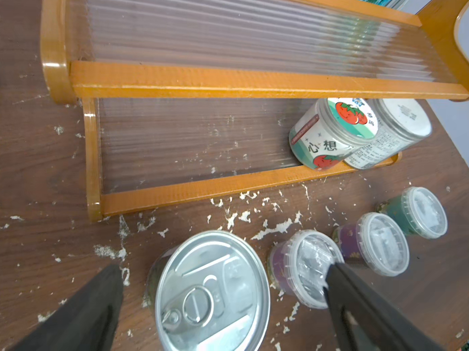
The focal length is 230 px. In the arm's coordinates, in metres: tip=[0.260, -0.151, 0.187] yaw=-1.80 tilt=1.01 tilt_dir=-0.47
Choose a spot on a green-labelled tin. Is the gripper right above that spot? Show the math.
Green-labelled tin: at (211, 293)
Spot straight below the gripper: (190, 276)
Gap right in the picture ≈ 0.014 m
Gap up in the picture ≈ -0.009 m
Picture right, in the arm's axes = (cos(yaw), sin(yaw)) = (cos(-1.80), sin(-1.80)) = (-0.227, -0.974)
Picture up, in the arm's axes = (-sin(yaw), cos(yaw)) = (0.974, -0.227)
Move = gap right * picture right + gap up * picture up = 0.014 * (-0.227, -0.974) + (-0.009) * (0.974, -0.227) = (-0.012, -0.012) m
Goal = tip + move = (0.260, -0.151) + (-0.012, -0.012) = (0.248, -0.163) m
Distance to move = sqrt((-0.012)^2 + (-0.012)^2) = 0.017 m
Lined up (within 0.02 m)? 0.017 < 0.02, so yes
